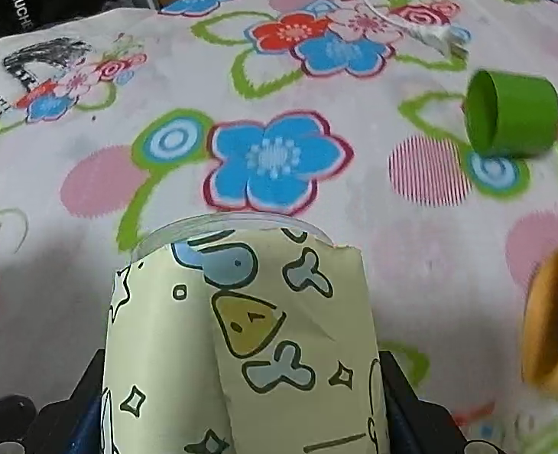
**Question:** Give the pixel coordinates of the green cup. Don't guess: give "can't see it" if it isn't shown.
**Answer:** [511, 115]

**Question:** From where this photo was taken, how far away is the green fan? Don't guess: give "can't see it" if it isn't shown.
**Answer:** can't see it

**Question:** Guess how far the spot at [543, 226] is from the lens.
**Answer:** roughly 23.9 cm

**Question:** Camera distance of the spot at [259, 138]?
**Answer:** roughly 28.9 cm

